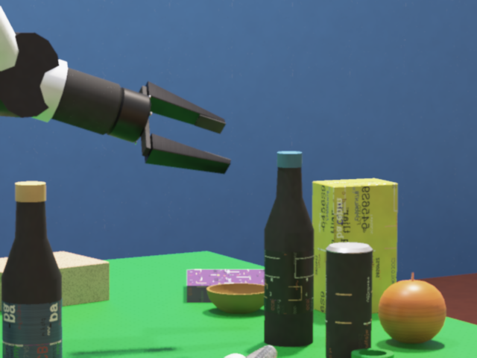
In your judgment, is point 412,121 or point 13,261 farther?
point 412,121

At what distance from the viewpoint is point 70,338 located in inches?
76.84

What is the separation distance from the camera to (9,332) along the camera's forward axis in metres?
1.572

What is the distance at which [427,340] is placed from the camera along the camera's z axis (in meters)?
1.915

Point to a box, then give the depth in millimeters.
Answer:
(356, 223), 2092 millimeters

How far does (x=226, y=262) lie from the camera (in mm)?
2528

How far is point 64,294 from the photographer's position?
2160mm

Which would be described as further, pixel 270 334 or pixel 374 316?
pixel 374 316

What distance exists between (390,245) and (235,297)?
0.219 meters

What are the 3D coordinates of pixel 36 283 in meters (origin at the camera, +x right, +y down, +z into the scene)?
(-0.197, 0.103, 1.560)

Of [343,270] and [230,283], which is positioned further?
[230,283]

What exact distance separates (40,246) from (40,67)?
0.320 m

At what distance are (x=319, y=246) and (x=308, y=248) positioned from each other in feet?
0.716

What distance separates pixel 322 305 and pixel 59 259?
378 millimetres

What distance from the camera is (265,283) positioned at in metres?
1.919

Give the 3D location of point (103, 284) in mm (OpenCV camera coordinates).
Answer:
(-187, 145, 2197)

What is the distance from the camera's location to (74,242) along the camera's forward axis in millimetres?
5576

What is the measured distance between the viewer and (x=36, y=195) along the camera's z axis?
1.567 meters

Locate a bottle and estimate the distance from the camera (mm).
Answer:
(31, 283), 1559 mm
